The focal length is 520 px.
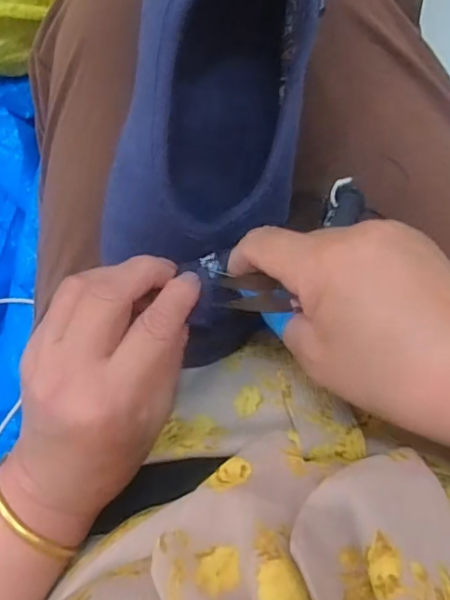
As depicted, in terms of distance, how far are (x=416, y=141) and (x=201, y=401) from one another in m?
0.186

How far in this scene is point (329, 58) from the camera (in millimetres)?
280

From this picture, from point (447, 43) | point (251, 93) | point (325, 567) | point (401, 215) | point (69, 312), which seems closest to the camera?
point (325, 567)

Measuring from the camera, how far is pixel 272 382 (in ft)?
0.914

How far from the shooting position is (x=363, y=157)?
0.291 metres

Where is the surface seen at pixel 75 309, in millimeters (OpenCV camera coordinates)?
(-68, 4, 231)

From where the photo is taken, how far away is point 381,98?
0.924 ft

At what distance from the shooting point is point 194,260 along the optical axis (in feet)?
0.901

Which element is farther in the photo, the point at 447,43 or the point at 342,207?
the point at 447,43

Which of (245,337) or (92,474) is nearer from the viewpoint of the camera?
(92,474)

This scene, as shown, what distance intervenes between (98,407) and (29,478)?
71mm

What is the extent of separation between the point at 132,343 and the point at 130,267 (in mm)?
38

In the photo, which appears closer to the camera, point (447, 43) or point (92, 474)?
point (92, 474)

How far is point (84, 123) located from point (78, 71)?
0.098ft

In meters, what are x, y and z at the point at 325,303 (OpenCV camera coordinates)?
(0.040, 0.001, 0.211)

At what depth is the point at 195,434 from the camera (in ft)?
0.889

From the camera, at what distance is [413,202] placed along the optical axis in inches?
11.48

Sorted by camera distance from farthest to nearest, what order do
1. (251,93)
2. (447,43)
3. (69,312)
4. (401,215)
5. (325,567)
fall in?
(447,43), (401,215), (251,93), (69,312), (325,567)

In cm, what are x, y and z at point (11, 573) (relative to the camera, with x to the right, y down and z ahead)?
(-10.2, 12.9, 25.4)

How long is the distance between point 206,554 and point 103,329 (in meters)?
0.097

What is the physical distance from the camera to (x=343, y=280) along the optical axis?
0.205 metres

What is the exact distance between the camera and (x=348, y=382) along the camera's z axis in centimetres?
21.9

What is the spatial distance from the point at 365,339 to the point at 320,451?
0.226 ft
